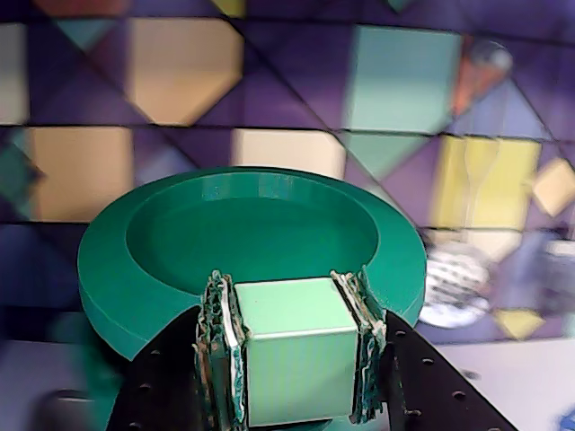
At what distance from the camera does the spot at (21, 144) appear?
0.380 metres

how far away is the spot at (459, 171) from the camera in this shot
0.415 metres

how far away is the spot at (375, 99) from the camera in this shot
0.392 metres

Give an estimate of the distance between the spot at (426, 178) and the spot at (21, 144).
0.278 metres

